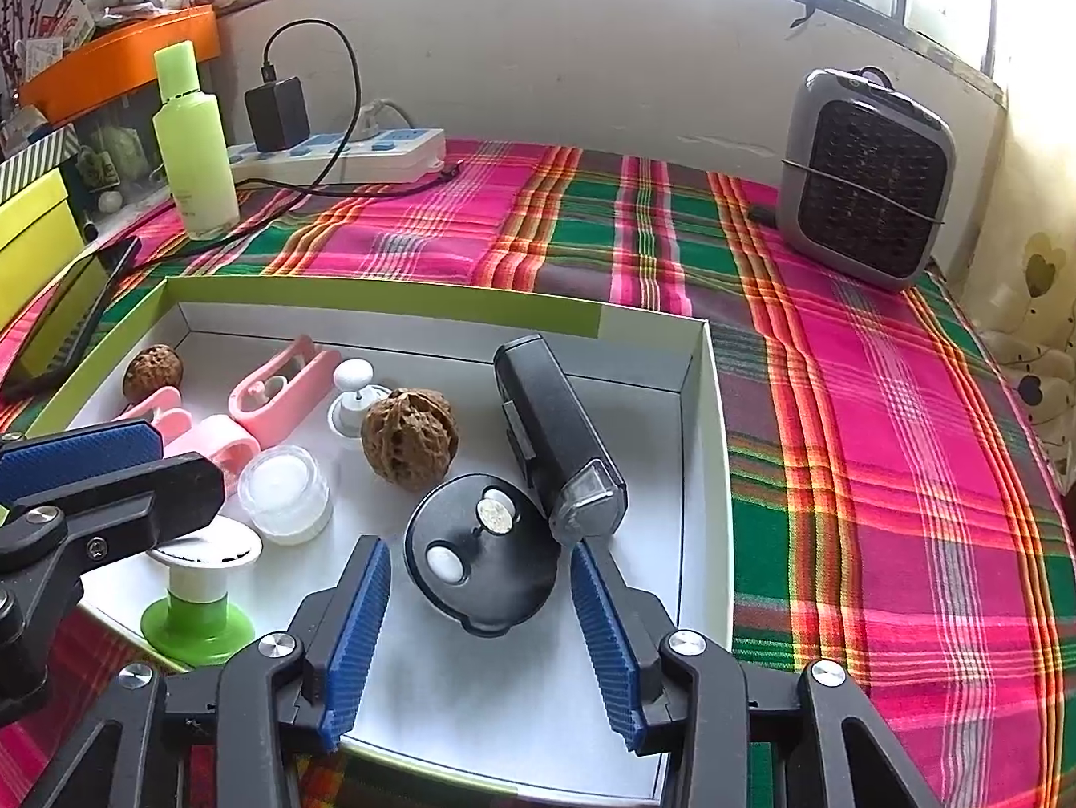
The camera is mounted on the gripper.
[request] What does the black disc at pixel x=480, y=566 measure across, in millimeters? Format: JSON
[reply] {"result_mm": 41}
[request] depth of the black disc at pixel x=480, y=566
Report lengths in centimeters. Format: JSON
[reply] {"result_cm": 11.7}
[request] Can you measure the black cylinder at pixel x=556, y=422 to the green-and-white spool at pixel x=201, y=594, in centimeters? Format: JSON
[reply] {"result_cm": 10.6}
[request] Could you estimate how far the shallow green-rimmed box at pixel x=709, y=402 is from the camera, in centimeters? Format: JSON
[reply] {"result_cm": 13.8}
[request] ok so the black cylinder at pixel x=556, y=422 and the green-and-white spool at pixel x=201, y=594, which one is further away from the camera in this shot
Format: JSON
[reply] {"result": "black cylinder"}
